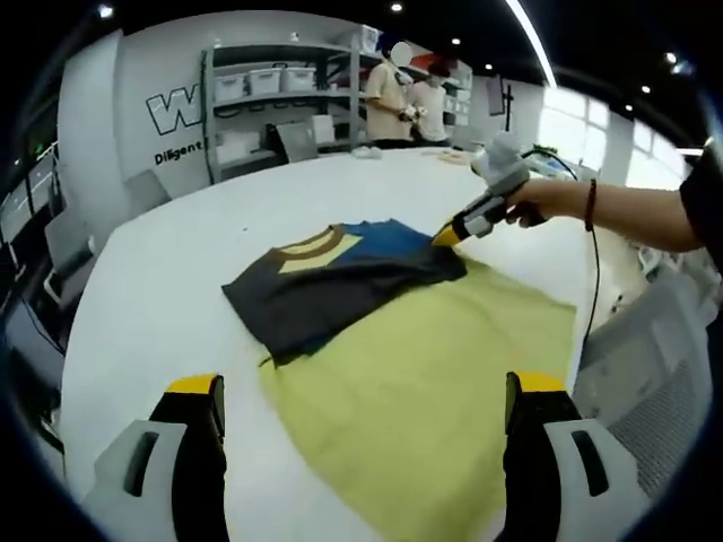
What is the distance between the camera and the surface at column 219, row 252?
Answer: I'd estimate 0.383 meters.
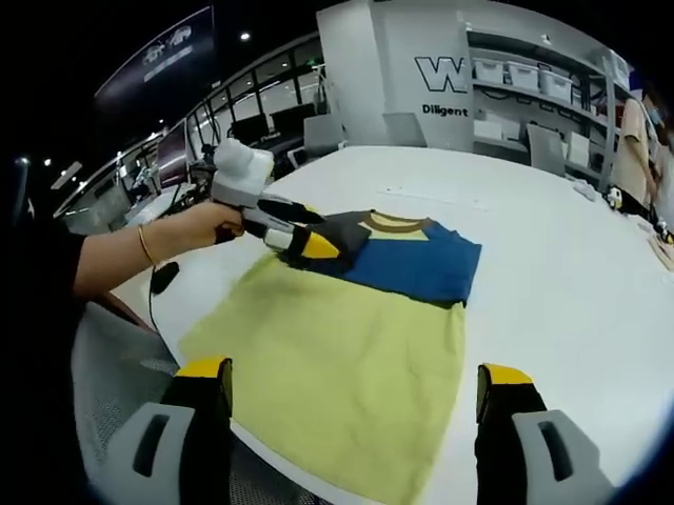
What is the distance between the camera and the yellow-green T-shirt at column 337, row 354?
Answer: I'd estimate 0.235 meters.
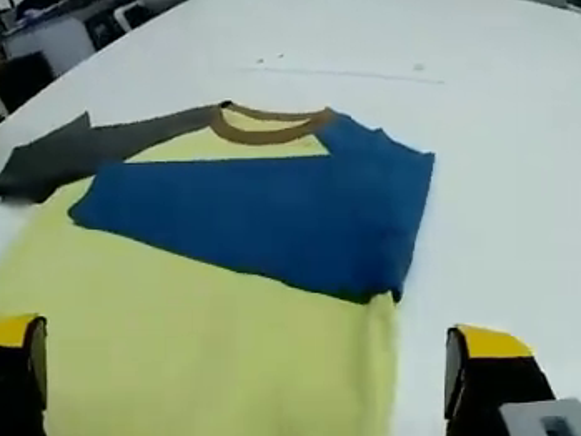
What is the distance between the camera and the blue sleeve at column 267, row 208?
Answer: I'd estimate 0.272 meters.
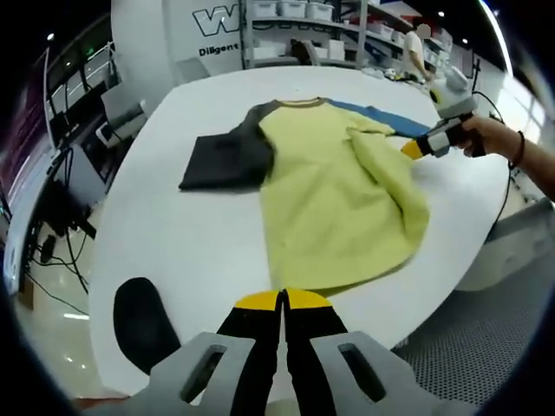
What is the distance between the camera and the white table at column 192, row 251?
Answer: I'd estimate 0.171 meters.
